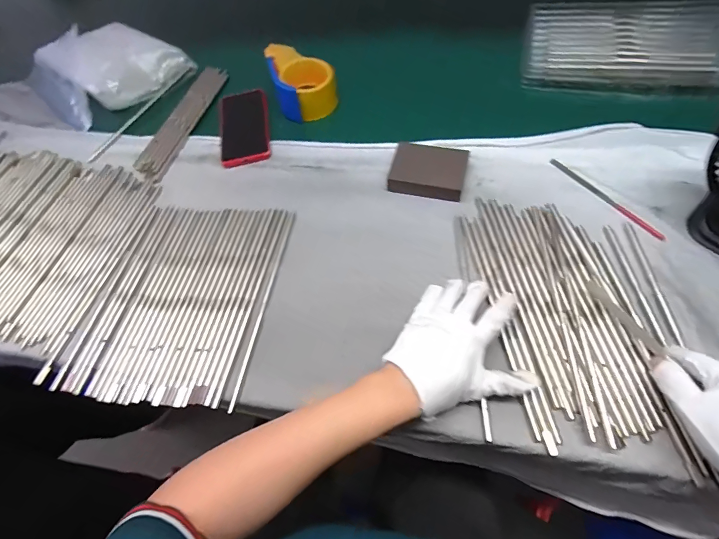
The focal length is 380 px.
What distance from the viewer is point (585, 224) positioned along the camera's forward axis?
1.472ft

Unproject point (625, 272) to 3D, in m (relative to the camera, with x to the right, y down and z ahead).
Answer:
(0.290, 0.004, 0.417)

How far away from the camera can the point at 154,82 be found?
67.8 cm

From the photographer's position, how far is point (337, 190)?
0.52 m

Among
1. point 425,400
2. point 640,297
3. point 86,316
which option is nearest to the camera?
point 425,400

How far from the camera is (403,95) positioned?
106.3cm

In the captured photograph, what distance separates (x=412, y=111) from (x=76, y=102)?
0.79m

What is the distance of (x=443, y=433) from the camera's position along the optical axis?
0.36 m

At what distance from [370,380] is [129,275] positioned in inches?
13.73

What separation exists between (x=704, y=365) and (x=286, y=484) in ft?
1.15

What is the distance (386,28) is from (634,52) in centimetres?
64.0

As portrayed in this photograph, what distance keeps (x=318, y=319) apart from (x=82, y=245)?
13.82 inches

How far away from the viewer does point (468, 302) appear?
0.40 metres

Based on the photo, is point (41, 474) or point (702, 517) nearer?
point (702, 517)

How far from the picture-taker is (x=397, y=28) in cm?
99.1

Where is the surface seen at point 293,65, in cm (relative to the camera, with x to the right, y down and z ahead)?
(-10.2, -31.3, 57.9)

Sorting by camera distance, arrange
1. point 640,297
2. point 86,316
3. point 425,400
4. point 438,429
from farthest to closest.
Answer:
point 86,316 > point 640,297 > point 438,429 > point 425,400

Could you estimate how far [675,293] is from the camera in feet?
1.31

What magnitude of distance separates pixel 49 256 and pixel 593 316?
66.7cm

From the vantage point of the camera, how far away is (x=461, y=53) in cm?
100.5

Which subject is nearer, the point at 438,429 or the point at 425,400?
the point at 425,400

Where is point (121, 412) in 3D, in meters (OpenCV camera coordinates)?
(-0.473, 0.284, 0.739)

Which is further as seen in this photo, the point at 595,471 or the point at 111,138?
the point at 111,138
